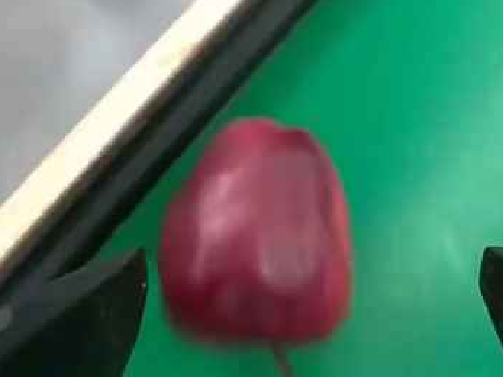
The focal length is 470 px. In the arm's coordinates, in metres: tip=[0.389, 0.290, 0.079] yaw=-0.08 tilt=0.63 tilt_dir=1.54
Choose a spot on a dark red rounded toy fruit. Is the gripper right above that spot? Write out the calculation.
Dark red rounded toy fruit: at (255, 250)
Going straight down, the gripper lands at: (317, 280)
Offset right in the image ≈ -0.017 m
Offset up in the image ≈ 0.008 m
Image right, in the arm's axes = (cos(yaw), sin(yaw)) = (cos(-0.08), sin(-0.08)) = (0.997, -0.080)
Image up, in the arm's axes = (-sin(yaw), cos(yaw)) = (0.080, 0.997)
Move = offset right · image right + offset up · image up = -0.017 · (0.997, -0.080) + 0.008 · (0.080, 0.997) = (-0.016, 0.009) m
Goal = tip + move = (0.389, 0.290) + (-0.016, 0.009) = (0.373, 0.299) m
Distance to move = √((-0.016)² + 0.009²) = 0.018 m
Lined up (within 0.02 m)? 0.018 < 0.02, so yes
